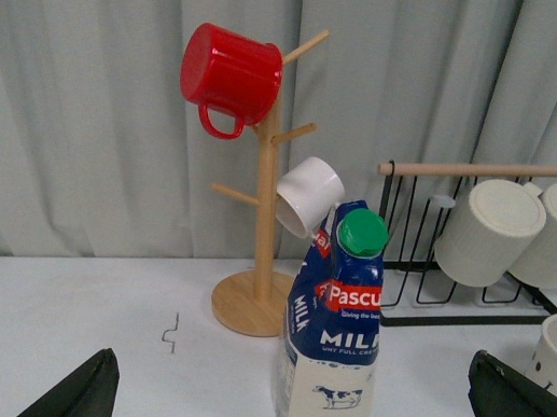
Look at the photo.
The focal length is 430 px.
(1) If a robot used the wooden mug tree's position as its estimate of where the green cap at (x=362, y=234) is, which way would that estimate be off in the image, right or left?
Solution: Left
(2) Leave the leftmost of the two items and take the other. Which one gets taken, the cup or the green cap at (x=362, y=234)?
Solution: The green cap
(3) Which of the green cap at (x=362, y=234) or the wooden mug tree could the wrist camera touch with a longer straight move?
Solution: The wooden mug tree
